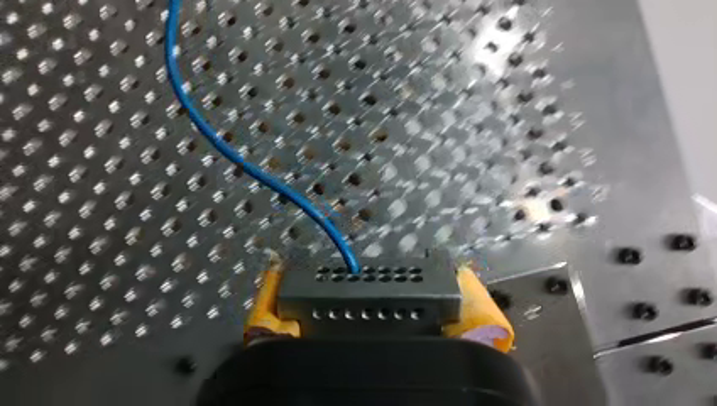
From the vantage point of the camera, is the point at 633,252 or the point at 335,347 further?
the point at 633,252

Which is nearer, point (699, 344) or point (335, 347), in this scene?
point (335, 347)

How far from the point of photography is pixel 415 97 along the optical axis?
0.269m

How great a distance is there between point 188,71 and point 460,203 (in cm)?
16.0

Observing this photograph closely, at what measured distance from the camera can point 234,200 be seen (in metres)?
0.271

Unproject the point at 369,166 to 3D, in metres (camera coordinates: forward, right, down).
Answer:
(0.270, 0.005, -0.027)

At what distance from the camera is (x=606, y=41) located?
0.268 metres

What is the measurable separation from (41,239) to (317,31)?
184 millimetres

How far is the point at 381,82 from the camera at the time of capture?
10.65 inches

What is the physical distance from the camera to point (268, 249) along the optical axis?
271 mm

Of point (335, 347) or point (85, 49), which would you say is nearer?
point (335, 347)

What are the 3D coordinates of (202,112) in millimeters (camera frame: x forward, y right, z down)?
(270, -84, -55)

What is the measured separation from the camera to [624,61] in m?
0.268

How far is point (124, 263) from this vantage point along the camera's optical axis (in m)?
0.273

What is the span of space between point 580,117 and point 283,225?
167 mm

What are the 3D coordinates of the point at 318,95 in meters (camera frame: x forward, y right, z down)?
(0.270, -0.022, -0.065)

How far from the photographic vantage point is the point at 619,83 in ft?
0.881

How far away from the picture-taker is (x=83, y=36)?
271 millimetres

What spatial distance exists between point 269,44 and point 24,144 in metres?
0.141

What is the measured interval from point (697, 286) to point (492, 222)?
11.2 cm

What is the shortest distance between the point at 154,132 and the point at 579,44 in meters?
0.229
